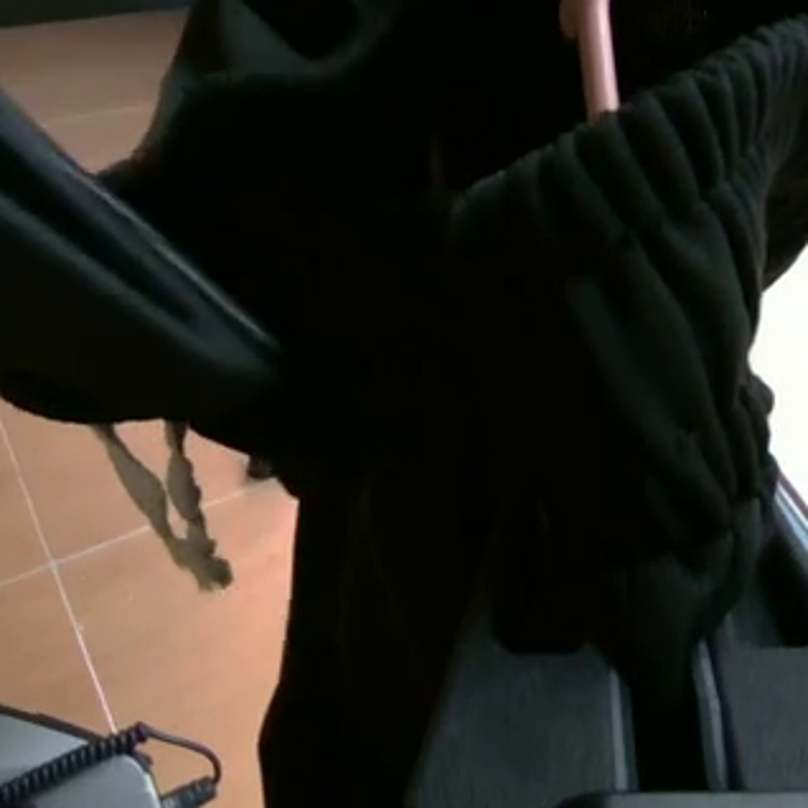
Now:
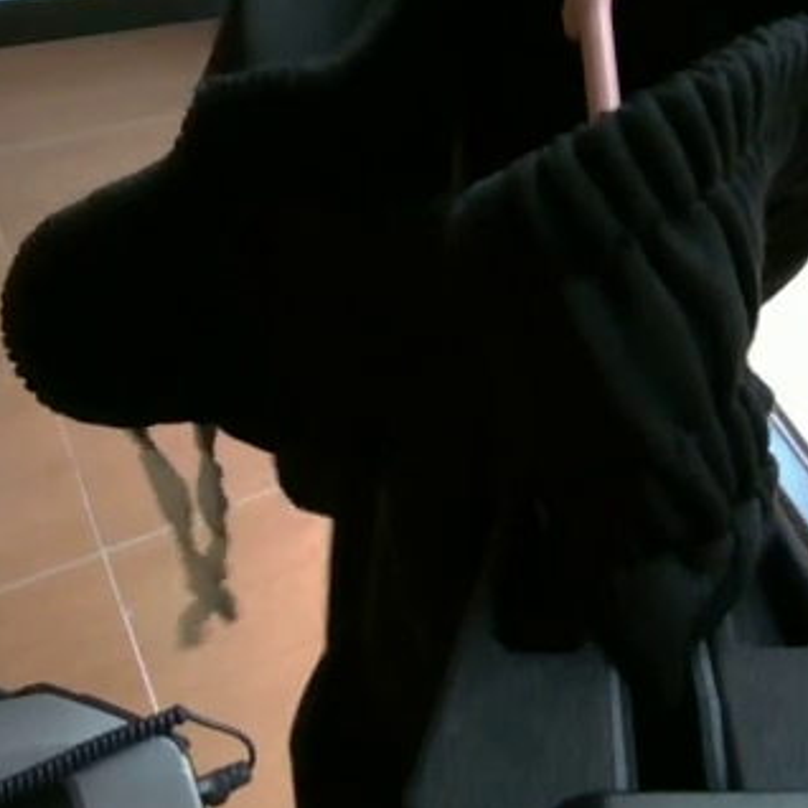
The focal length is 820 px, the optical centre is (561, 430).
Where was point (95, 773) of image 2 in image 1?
[54, 796]
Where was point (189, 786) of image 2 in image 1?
[153, 805]
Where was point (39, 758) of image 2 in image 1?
out of view
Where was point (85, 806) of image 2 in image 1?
out of view
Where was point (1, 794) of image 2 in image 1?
out of view
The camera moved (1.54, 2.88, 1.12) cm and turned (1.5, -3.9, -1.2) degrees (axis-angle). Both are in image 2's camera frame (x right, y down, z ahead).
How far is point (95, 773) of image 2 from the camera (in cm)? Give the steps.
In image 1: (54, 796)
Lens distortion: too large to triangulate
Depth: about 81.7 cm
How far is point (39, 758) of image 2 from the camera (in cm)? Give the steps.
In image 1: out of view, so can't triangulate
Depth: about 81.7 cm
